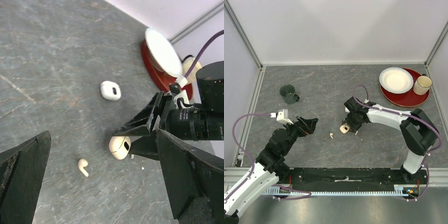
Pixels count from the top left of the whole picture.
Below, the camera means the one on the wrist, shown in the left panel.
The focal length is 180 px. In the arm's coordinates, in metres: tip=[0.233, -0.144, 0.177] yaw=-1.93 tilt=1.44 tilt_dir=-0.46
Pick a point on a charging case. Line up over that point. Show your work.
Charging case: at (118, 147)
Spot straight below the gripper: (32, 171)
Error right in the image ≈ 0.131 m
Error up in the image ≈ 0.053 m
Image right, in the arm's axes = (cos(yaw), sin(yaw)) = (cos(-1.93), sin(-1.93)) = (-0.352, -0.936)
Image up, in the arm's axes = (-sin(yaw), cos(yaw)) = (0.936, -0.352)
Move = error right × image right + error up × image up = 0.131 × (-0.352, -0.936) + 0.053 × (0.936, -0.352) = (0.003, -0.141) m
New position = tip + move = (0.233, -0.144) + (0.003, -0.141) = (0.236, -0.285) m
Distance to move = √(0.003² + (-0.141)²) = 0.141 m
Lined up already (within 0.02 m)? 0.141 ≥ 0.02, so no
